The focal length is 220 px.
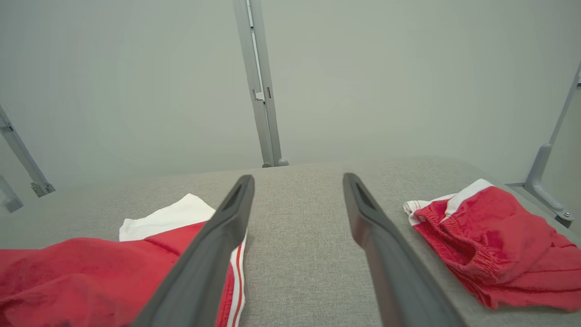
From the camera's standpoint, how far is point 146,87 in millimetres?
734

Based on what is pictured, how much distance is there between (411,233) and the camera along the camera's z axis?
293 mm

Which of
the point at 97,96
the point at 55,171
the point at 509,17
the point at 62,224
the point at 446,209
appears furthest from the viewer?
the point at 55,171

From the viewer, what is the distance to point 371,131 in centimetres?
76.8

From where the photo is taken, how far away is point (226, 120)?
0.771 meters

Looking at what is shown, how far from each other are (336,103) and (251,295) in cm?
62.6

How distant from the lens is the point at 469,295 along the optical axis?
0.709ft

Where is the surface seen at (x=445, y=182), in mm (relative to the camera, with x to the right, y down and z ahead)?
(280, 37, 397)

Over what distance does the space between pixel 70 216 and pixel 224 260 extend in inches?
20.94

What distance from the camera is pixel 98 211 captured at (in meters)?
0.418

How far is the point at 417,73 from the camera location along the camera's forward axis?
0.675m

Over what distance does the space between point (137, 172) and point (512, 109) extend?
1.361m

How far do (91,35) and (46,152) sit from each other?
54.8cm

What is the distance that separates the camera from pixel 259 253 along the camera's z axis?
28.9 centimetres

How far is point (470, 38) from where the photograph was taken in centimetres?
62.3

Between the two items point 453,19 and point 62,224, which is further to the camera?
point 453,19

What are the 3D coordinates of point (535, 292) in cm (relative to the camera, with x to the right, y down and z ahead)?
(23.2, 12.4, 19.6)

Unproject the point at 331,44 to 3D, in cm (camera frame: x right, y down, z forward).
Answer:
(12.2, -34.7, 65.6)

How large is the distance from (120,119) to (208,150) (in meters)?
0.325

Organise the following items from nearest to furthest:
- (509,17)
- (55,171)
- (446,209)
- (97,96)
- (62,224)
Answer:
(446,209) < (62,224) < (509,17) < (97,96) < (55,171)

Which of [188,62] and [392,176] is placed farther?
[188,62]

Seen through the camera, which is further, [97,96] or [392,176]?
[97,96]

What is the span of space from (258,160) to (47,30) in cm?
79.2
